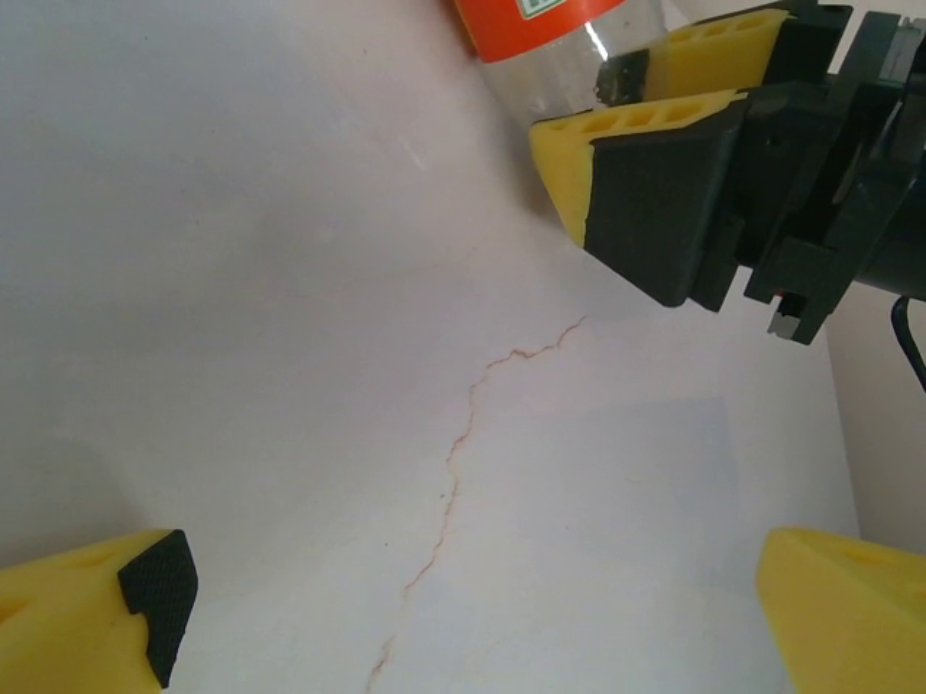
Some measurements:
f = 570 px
sideways + vertical offset from gripper axis to the bottle at x=557, y=22
1. left 2.5cm and down 8.6cm
2. right 2.5cm and down 8.6cm
3. right 2.5cm and up 8.6cm
4. left 2.5cm and up 8.6cm
3. right 2.5cm and up 8.6cm
Robot, how far forward along the approach axis is the thin brown crack at x=456, y=450 from your fingertips?
1. 6.0cm
2. 3.6cm
1. 6.0cm
Along the gripper's axis, how far is the bottle at x=557, y=22 ahead of the jaws?
1. 8.1cm
2. 5.5cm
3. 11.9cm
4. 17.5cm
3. 11.9cm
What's the left-right separation from the fingertips to the thin brown crack at x=456, y=450?
Left 0.4cm.
